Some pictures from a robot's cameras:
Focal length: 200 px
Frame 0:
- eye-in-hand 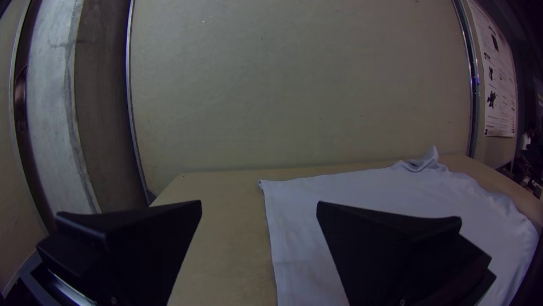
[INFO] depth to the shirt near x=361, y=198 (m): 0.357
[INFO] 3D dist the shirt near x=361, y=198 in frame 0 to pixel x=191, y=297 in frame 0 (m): 0.351
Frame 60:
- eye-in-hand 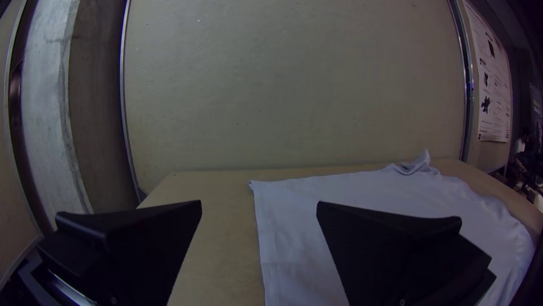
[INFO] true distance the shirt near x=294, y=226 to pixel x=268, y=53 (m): 0.455
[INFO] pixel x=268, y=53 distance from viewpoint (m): 0.504
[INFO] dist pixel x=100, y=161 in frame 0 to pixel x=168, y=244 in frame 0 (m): 0.571
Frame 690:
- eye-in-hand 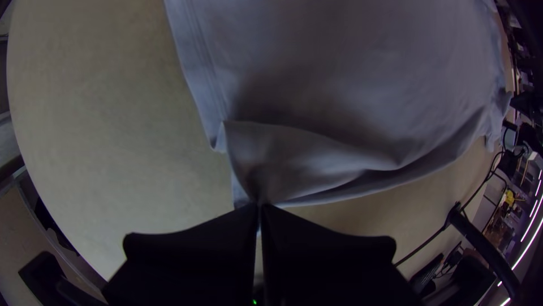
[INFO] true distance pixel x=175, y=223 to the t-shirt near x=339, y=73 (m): 0.177
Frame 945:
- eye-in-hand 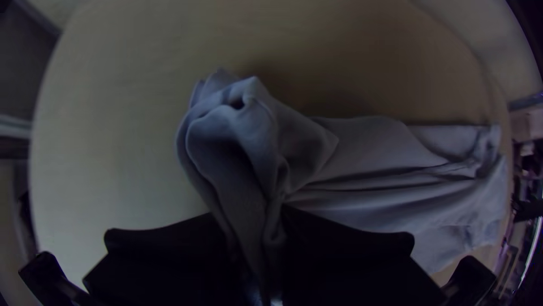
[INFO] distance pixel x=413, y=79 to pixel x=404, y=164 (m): 0.107
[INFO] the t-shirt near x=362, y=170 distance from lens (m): 0.132
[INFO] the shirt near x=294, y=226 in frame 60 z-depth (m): 0.301
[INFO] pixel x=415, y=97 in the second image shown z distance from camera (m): 0.533
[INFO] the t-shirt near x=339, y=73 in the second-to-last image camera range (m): 0.118
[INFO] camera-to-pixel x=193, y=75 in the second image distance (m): 0.513
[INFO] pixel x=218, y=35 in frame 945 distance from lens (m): 0.140
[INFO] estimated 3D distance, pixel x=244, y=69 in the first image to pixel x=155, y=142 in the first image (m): 0.360
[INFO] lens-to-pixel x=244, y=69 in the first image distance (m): 0.517
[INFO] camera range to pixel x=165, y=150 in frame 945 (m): 0.130
